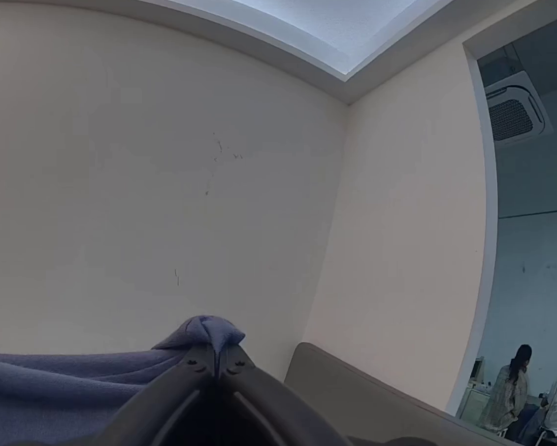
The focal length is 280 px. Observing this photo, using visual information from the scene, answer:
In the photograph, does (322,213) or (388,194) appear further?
(322,213)

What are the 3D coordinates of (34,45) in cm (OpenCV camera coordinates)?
(-118.2, -96.3, 86.0)

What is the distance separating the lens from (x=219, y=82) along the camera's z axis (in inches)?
50.76

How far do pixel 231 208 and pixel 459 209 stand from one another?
92.2 cm

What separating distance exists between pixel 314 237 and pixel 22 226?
1.379 m

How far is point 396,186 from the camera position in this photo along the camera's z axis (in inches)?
44.73

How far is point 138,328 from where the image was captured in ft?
3.337

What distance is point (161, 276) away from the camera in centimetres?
108.3

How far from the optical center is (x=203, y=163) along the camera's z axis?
1.211 meters

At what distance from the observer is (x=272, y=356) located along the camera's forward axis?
50.27 inches

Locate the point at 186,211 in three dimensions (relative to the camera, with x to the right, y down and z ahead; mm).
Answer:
(-393, -50, 1157)

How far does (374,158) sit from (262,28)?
0.929 metres

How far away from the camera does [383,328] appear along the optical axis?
0.952 meters

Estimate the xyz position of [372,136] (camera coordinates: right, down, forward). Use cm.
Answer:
(49.6, -43.7, 137.0)

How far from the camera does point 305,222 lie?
1.415 metres

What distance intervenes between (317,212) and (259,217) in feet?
1.089

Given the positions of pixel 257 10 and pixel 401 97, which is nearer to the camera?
pixel 401 97

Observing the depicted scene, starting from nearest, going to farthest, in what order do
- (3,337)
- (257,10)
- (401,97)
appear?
(3,337), (401,97), (257,10)

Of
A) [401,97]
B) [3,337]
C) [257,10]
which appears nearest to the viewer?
[3,337]

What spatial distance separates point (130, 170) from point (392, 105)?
1276mm

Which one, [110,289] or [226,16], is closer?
[110,289]

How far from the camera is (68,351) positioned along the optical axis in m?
0.863

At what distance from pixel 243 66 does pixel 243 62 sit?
0.025 meters
